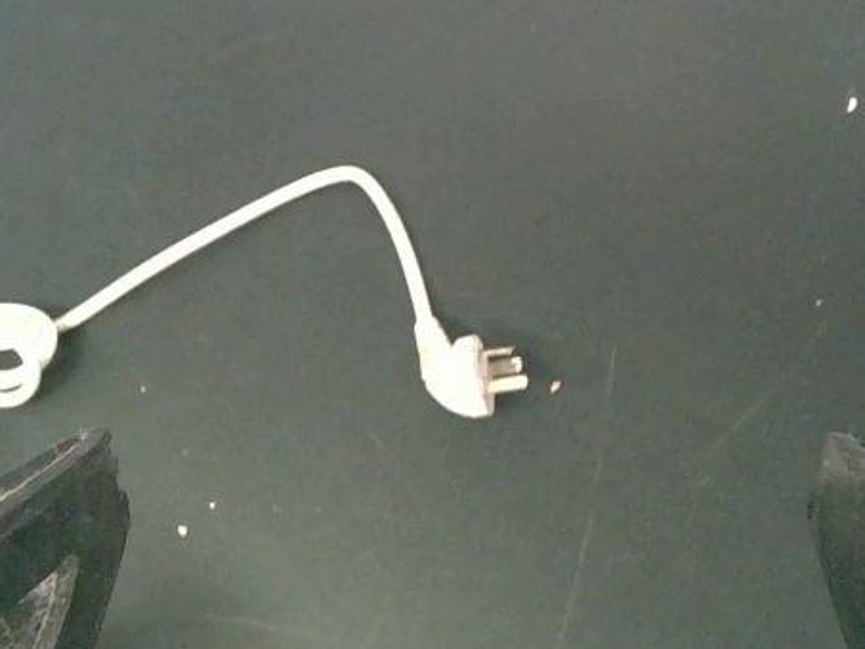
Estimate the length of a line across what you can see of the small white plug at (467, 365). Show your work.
True span: about 3.5 cm
Edges: (451, 411), (478, 336)
Apparent span = sqrt((478 - 451)^2 + (411 - 336)^2) = 80 px
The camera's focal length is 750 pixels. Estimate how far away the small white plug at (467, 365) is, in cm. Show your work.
Distance from the camera = focal length * true span / apparent span = 750 * 3.5 / 80 = 32.8 cm
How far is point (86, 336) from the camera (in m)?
0.42
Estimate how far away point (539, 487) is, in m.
0.32
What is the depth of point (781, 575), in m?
0.28
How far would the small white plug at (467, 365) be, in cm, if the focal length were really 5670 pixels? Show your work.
Distance from the camera = focal length * true span / apparent span = 5670 * 3.5 / 80 = 248.1 cm
